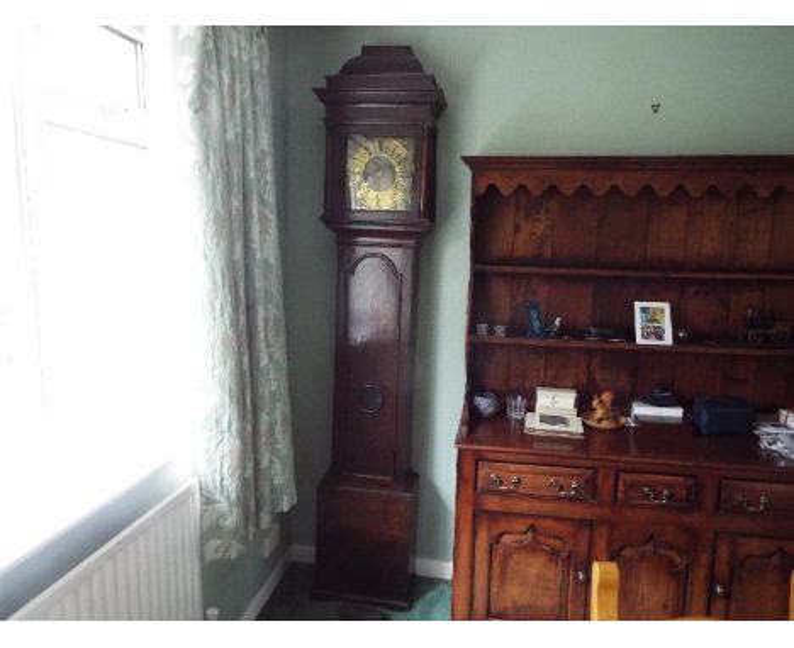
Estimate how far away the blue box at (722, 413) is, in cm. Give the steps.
Edge pixels: (691, 415), (754, 415)
Real size ~ 22.6 cm
Size in pixels = 754 - 691 = 63 px
Focal length ~ 560 px
Depth = focal length * real size / size in pixels = 560 * 22.6 / 63 = 200.9 cm
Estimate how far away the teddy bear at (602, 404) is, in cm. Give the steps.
Edge pixels: (602, 391), (602, 420)
Real size ~ 11.1 cm
Size in pixels = 420 - 391 = 29 px
Depth = focal length * real size / size in pixels = 560 * 11.1 / 29 = 214.3 cm
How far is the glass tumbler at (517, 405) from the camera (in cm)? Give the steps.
Edge pixels: (516, 394), (516, 421)
Real size ~ 10.8 cm
Size in pixels = 421 - 394 = 27 px
Depth = focal length * real size / size in pixels = 560 * 10.8 / 27 = 224.0 cm
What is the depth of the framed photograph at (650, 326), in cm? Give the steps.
Edge pixels: (653, 301), (653, 345)
Real size ~ 17.0 cm
Size in pixels = 345 - 301 = 44 px
Depth = focal length * real size / size in pixels = 560 * 17.0 / 44 = 216.4 cm
